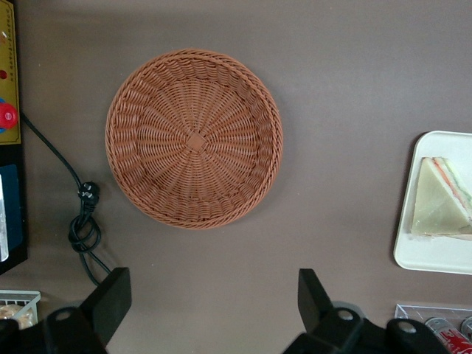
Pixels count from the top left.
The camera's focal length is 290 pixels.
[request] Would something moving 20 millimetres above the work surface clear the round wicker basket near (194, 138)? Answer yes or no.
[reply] No.
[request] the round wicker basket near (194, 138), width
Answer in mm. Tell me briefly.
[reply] Roughly 289 millimetres.
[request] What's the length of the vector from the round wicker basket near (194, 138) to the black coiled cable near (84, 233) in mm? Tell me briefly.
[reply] approx 288 millimetres
